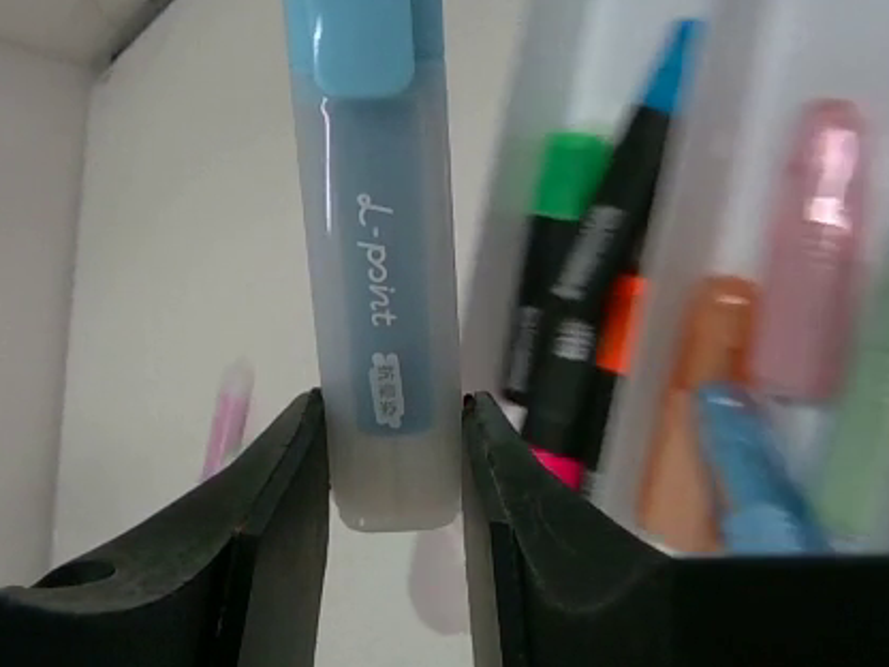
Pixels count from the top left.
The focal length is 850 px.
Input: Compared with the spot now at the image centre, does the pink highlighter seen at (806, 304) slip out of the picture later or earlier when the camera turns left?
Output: earlier
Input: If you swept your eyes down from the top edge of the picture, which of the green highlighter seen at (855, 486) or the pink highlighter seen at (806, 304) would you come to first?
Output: the pink highlighter
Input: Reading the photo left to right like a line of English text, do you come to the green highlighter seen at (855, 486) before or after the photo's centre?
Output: after
